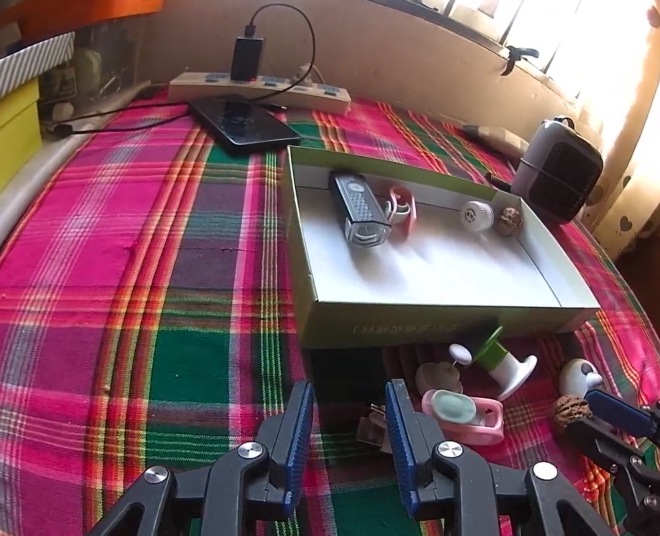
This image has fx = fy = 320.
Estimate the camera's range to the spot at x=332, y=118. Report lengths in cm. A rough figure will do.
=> 38 cm.
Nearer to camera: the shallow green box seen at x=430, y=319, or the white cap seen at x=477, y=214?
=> The shallow green box.
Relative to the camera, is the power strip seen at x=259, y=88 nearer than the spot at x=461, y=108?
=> Yes.
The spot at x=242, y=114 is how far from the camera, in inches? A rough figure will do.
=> 12 in.
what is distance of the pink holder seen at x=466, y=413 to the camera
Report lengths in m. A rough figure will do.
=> 0.12 m.
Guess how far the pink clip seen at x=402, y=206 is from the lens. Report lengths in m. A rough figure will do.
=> 0.23 m.
